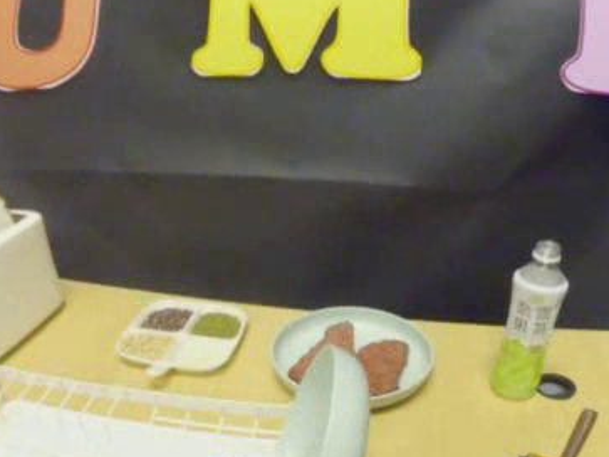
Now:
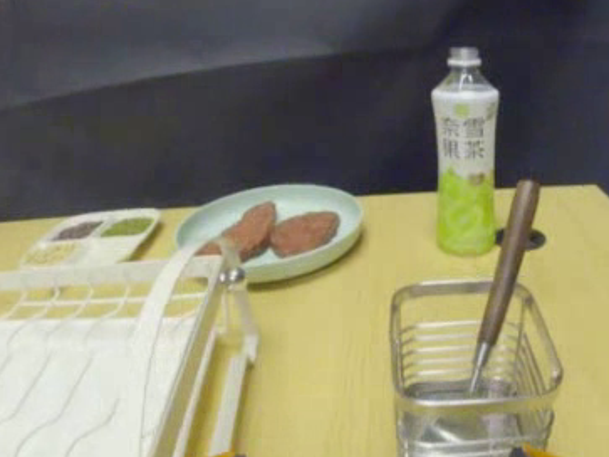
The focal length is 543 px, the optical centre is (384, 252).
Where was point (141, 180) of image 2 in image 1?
[215, 267]
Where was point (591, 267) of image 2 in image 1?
[606, 416]
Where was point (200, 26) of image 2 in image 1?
[293, 133]
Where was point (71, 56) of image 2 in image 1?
[162, 137]
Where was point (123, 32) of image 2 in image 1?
[216, 122]
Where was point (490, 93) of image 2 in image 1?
[563, 286]
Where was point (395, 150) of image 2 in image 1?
[451, 276]
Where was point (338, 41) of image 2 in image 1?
[421, 170]
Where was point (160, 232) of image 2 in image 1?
[247, 337]
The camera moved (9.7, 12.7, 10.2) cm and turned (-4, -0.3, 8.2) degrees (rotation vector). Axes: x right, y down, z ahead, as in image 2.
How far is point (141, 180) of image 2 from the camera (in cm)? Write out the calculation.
Match in image 1: (215, 267)
Lens distortion: too large to triangulate
Estimated depth ≈ 75.1 cm
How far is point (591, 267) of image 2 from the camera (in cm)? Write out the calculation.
Match in image 1: (606, 416)
Lens distortion: too large to triangulate
Estimated depth ≈ 47.9 cm
